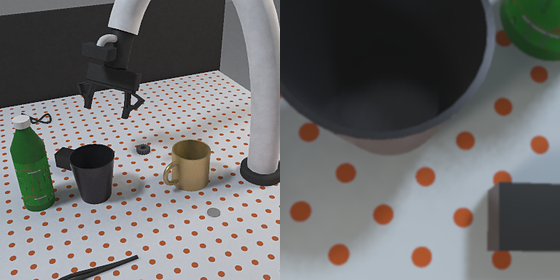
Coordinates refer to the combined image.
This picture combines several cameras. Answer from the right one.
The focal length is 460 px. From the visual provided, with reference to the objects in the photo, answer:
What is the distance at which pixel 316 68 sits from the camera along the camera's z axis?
23.2cm

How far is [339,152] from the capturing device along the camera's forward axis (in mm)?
266

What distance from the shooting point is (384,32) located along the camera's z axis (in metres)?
0.255

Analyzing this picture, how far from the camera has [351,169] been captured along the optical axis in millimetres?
264

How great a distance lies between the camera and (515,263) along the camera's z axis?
0.831ft

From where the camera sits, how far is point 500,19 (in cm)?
28.6

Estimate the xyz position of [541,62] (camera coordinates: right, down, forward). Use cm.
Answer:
(7.5, -4.8, 28.1)

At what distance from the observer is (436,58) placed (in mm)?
253

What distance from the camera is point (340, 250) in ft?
0.831

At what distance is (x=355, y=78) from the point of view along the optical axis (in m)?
0.272
